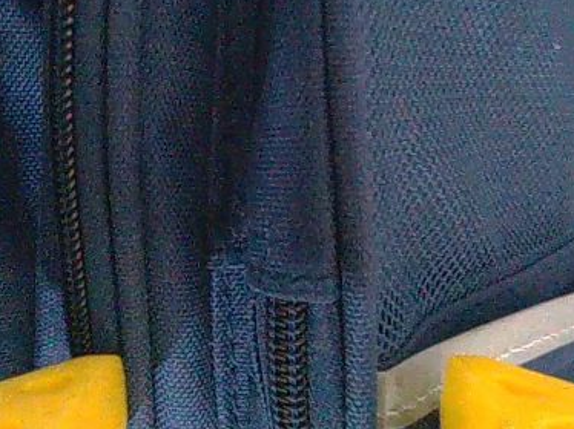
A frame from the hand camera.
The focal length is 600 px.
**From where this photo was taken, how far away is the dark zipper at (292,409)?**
About 85mm.

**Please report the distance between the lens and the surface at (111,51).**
About 86mm.

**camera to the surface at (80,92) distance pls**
About 87mm.

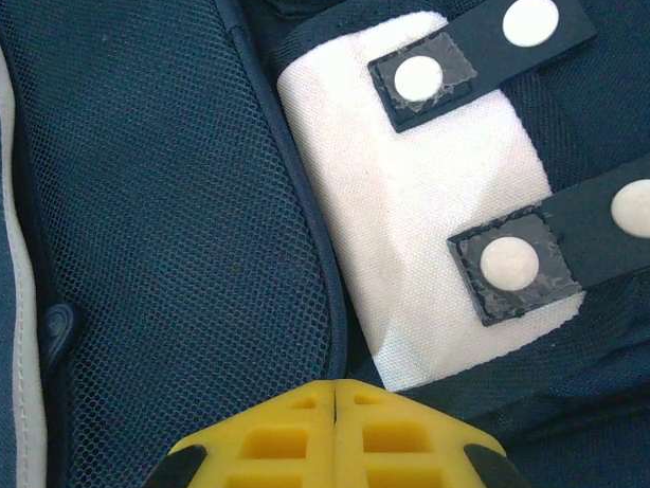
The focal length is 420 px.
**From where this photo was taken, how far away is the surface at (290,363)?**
About 111mm.

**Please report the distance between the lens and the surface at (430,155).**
About 121mm.

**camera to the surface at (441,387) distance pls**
About 112mm.

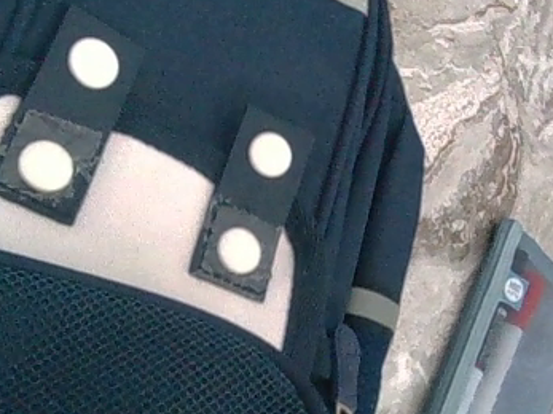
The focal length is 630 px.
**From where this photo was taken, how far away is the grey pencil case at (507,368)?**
About 403mm.

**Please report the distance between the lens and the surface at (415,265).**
About 363mm.

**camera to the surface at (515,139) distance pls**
About 426mm.

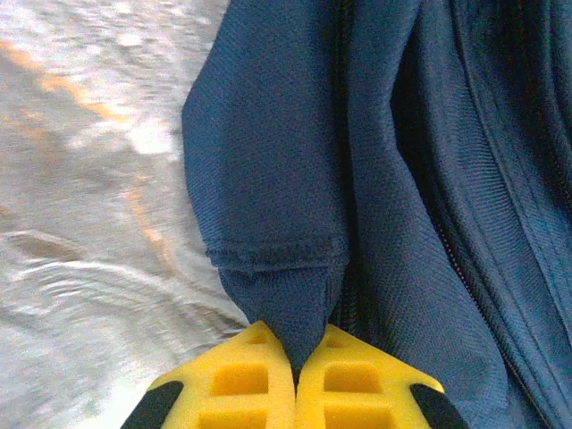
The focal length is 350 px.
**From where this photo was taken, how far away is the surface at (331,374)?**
About 70mm.

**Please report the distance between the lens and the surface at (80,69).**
About 83mm.

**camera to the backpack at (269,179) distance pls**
About 91mm.

